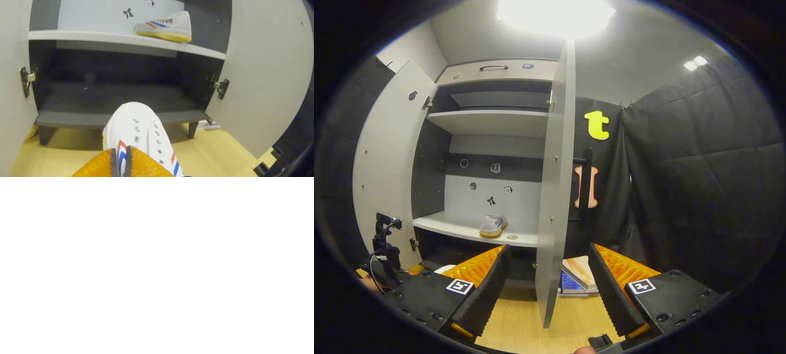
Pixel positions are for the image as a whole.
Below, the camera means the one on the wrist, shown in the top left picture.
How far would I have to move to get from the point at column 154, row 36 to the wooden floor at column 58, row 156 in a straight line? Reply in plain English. The distance of the point at column 154, row 36 from the wooden floor at column 58, row 156 is about 42.1 cm.
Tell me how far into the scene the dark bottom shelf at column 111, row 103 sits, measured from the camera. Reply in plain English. From the lens, the dark bottom shelf at column 111, row 103 is about 35.7 cm away.
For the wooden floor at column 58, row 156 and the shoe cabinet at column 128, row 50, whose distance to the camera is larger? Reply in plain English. From the camera's viewpoint, the farther of the wooden floor at column 58, row 156 and the shoe cabinet at column 128, row 50 is the shoe cabinet.
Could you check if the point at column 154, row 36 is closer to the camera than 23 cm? No
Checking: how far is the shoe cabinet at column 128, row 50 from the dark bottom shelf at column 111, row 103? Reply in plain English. The distance from the shoe cabinet at column 128, row 50 to the dark bottom shelf at column 111, row 103 is 27.3 cm.
